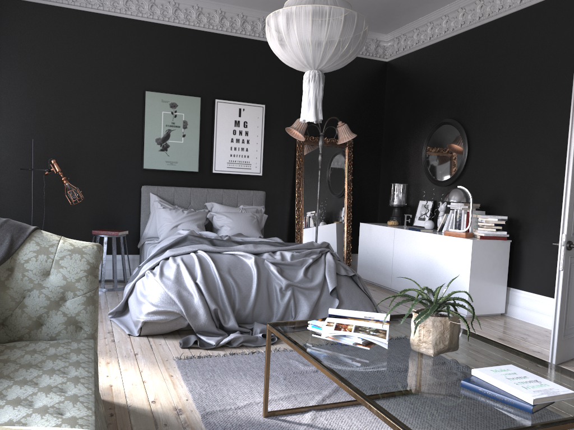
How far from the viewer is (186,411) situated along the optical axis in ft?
9.57

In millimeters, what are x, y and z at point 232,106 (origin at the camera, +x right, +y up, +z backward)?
(-787, 1723, -7233)

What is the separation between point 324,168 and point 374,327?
5563mm

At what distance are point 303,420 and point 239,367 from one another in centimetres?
91

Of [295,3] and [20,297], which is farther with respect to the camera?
[295,3]

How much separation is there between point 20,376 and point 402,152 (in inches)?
258

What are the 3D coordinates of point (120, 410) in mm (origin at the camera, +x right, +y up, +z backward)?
(-970, -1081, -2890)

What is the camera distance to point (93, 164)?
664cm

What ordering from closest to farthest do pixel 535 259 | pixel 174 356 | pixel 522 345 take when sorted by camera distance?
pixel 174 356 < pixel 522 345 < pixel 535 259

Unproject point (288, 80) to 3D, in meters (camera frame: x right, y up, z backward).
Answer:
(0.03, 2.21, -7.58)

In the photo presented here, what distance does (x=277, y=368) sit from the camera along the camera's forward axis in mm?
3674

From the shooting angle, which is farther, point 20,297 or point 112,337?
point 112,337

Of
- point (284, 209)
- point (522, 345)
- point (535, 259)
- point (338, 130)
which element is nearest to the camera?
point (522, 345)

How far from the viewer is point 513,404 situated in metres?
1.83

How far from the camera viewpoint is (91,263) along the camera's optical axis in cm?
292

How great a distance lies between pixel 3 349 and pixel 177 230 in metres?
3.86

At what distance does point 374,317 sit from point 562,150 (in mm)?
3750

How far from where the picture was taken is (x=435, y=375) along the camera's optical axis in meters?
2.12

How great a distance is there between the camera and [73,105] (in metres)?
6.48

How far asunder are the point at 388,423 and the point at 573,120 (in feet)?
10.8

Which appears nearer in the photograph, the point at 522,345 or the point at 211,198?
the point at 522,345

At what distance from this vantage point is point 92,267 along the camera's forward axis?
2.91 meters

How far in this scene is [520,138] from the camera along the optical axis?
18.6 ft
